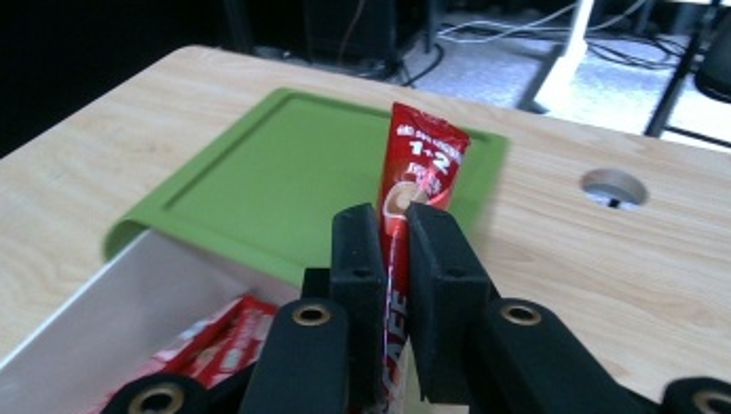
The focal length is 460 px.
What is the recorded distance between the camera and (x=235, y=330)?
0.227 metres

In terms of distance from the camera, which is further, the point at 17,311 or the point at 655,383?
the point at 17,311

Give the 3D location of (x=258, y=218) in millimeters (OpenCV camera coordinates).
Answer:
(-46, 5, 197)

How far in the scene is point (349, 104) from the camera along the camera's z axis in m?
0.256

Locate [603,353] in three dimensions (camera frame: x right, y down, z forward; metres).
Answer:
(0.142, 0.088, 0.278)

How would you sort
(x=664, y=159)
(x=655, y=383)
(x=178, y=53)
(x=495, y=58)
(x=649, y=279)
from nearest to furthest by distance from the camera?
(x=655, y=383), (x=649, y=279), (x=664, y=159), (x=178, y=53), (x=495, y=58)

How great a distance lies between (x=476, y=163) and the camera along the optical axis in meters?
0.219

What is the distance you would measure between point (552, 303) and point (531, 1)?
1800 mm

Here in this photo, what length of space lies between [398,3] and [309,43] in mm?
332

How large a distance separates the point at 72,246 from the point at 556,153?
1.379ft

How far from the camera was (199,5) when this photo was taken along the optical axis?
4.213 ft

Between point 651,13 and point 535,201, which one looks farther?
point 651,13

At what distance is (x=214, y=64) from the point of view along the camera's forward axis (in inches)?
23.08

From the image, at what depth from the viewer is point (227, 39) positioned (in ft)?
4.420

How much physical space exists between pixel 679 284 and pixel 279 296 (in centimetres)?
26.3

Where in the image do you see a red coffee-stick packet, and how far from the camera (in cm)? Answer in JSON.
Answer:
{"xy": [423, 161], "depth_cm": 12.8}

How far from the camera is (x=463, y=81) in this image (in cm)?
155.1

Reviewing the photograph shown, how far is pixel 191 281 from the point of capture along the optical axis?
9.37 inches
